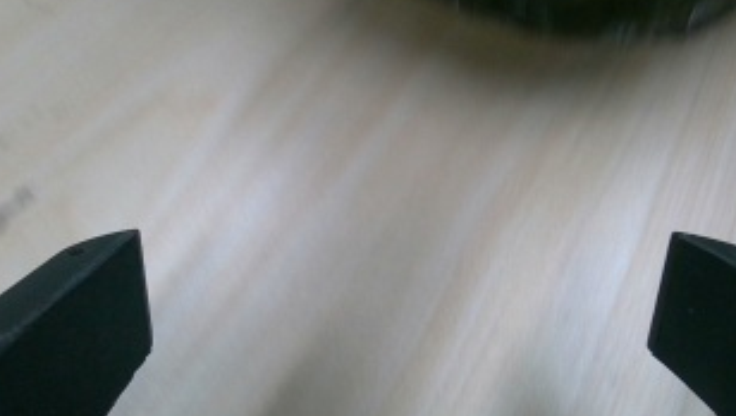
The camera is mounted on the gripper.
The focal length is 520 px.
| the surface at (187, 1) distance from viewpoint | 19.0 cm. |
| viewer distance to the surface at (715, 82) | 16.8 cm. |
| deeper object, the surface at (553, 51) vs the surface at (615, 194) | The surface at (553, 51). |
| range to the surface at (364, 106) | 16.5 cm. |
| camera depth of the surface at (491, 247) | 14.1 cm. |
